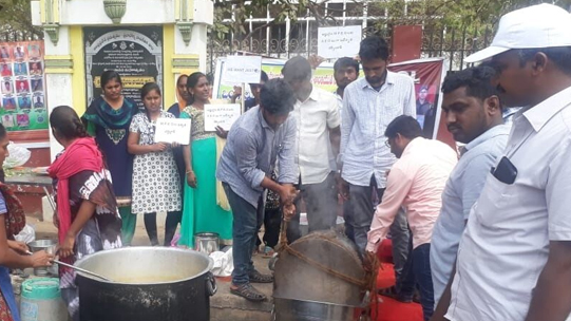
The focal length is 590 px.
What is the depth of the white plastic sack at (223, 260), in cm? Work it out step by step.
Edges: (227, 247), (227, 277)
Real span ≈ 28.6 cm
Span in pixels = 277 - 247 = 30 px
Depth = focal length * real span / span in pixels = 590 * 28.6 / 30 = 562.5 cm
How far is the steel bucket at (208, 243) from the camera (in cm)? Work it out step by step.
Edges: (194, 243), (219, 243)
Real span ≈ 26.1 cm
Span in pixels = 219 - 194 = 25 px
Depth = focal length * real span / span in pixels = 590 * 26.1 / 25 = 616.0 cm
